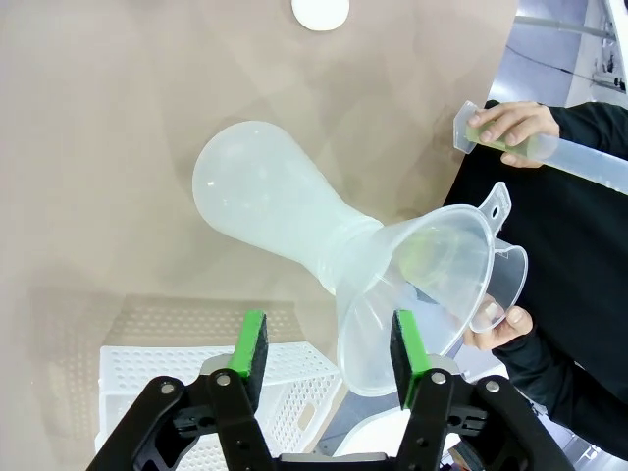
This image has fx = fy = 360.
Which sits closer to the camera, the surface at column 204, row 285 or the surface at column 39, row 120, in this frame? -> surface at column 39, row 120
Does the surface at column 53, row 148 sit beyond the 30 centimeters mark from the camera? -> nope
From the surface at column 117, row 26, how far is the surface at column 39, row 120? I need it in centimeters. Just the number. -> 9.0
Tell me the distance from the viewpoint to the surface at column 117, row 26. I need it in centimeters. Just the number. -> 20.0
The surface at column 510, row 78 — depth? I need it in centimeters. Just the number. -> 189.4
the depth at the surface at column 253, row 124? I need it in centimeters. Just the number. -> 29.7
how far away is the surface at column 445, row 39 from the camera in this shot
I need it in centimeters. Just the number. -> 37.1
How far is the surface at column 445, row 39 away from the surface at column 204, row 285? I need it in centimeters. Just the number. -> 40.0
